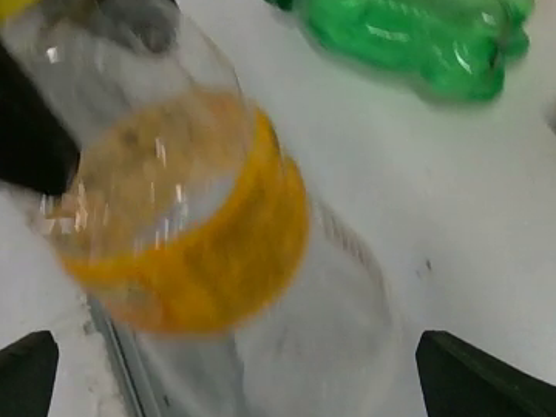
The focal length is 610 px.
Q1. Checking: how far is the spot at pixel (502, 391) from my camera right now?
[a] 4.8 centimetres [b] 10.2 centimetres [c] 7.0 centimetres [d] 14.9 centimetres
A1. [b] 10.2 centimetres

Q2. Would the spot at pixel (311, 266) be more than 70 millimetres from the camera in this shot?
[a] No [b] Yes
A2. [b] Yes

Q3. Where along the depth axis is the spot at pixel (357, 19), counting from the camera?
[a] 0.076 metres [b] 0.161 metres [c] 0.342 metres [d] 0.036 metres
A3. [c] 0.342 metres

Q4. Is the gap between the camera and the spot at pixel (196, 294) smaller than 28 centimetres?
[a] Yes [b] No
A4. [a] Yes

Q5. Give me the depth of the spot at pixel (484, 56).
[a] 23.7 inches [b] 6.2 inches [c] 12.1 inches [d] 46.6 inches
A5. [c] 12.1 inches

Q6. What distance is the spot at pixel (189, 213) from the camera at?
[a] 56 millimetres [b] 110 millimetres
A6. [b] 110 millimetres

